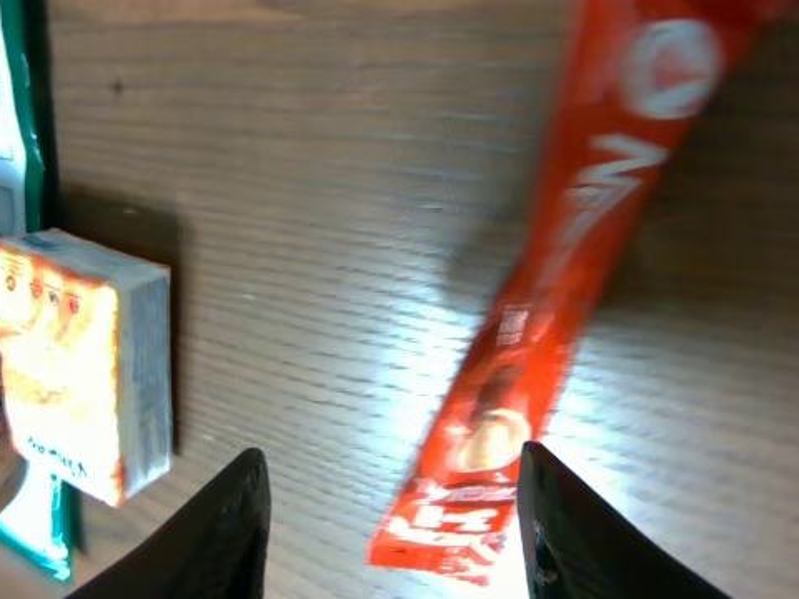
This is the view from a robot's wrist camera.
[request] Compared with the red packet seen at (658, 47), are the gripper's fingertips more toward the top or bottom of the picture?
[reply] Bottom
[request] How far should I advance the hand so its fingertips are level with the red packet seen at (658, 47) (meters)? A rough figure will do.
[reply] Around 0.04 meters
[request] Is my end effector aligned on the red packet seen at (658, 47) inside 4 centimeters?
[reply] No
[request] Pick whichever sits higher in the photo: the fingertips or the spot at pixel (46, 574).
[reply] The fingertips
